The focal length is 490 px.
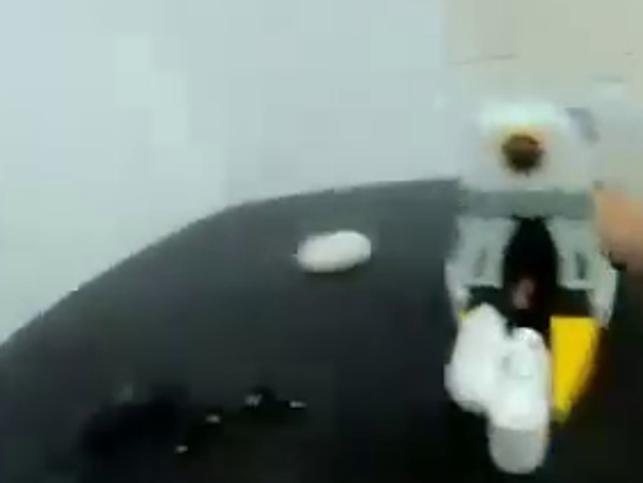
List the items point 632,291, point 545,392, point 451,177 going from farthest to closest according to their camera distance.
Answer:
point 451,177, point 632,291, point 545,392

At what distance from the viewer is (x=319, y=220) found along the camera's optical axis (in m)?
0.64

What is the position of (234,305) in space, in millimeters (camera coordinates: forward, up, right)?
(409, -54, -74)

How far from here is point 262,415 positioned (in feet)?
0.79

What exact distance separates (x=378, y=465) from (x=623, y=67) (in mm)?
699

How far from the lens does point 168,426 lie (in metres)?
0.25

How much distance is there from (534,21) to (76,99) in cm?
69.3

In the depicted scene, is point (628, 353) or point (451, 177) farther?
point (451, 177)

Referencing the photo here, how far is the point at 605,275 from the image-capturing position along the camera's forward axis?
232mm

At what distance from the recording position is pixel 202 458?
216 mm

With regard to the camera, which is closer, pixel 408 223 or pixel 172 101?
pixel 408 223

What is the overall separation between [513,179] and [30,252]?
607 millimetres

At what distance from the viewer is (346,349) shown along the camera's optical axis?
0.960 feet

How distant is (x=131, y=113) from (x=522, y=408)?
31.31 inches

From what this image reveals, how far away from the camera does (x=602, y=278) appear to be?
229mm

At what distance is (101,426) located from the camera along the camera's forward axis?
26.5 centimetres

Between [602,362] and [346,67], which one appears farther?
[346,67]

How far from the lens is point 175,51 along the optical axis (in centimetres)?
87.7

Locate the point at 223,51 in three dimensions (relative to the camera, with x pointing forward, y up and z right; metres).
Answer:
(0.866, 0.372, -0.178)

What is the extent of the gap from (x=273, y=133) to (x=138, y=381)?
65.2 centimetres

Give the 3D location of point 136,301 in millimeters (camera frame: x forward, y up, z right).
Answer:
(504, -58, -203)

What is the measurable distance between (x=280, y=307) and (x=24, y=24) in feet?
2.02

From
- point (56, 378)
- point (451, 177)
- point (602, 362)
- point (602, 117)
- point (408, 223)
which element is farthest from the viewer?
point (451, 177)
